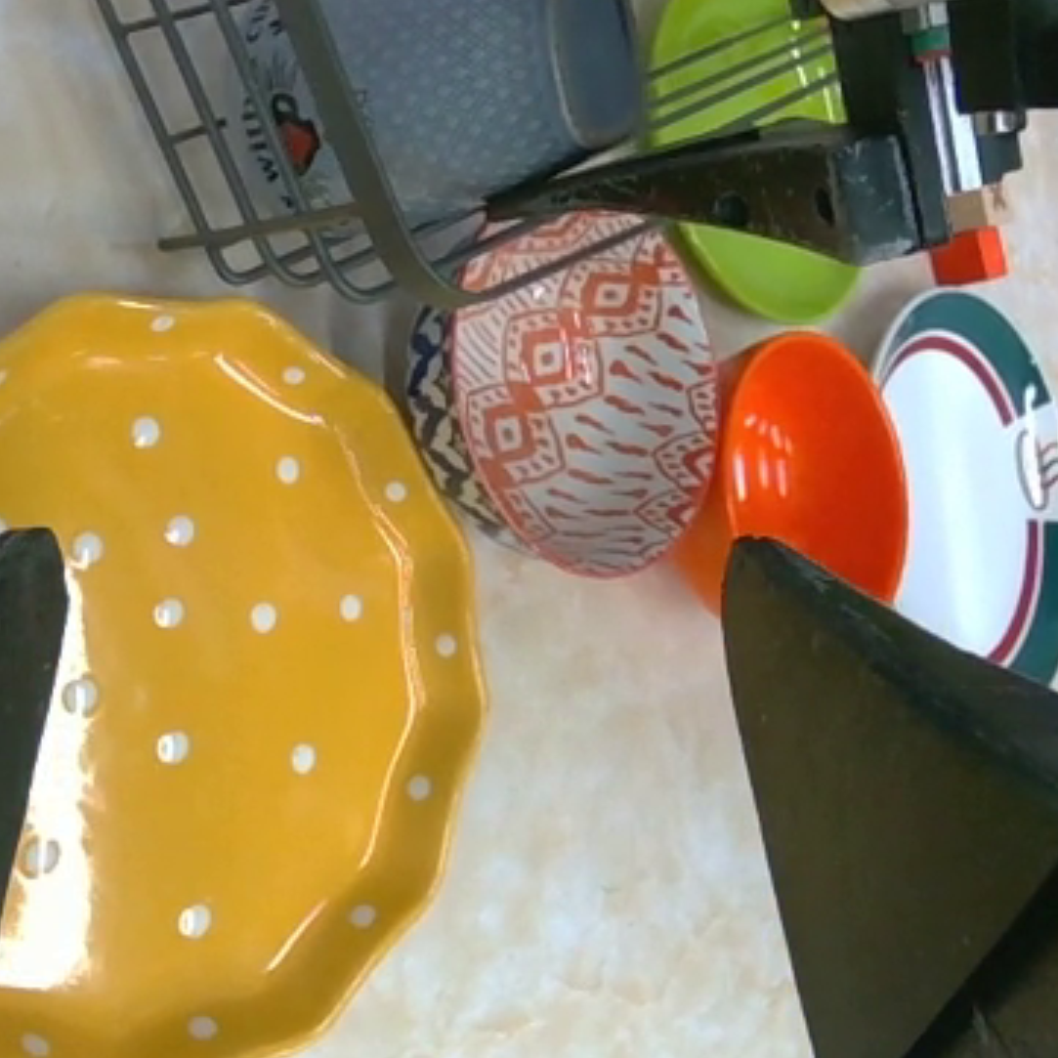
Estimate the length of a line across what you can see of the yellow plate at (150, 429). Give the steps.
Physical span ≈ 19.1 cm
Opposite edges: (7, 341), (318, 1030)
Apparent span = sqrt((318 - 7)^2 + (1030 - 341)^2) = 756 px
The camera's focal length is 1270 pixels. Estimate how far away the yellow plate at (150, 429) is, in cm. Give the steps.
Distance from the camera = focal length * physical span / apparent span = 1270 * 19.1 / 756 = 32.1 cm
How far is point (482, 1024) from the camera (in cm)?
38.7
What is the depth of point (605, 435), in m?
0.42
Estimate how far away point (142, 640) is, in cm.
32.1
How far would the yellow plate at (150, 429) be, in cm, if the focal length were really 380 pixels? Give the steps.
Distance from the camera = focal length * physical span / apparent span = 380 * 19.1 / 756 = 9.6 cm
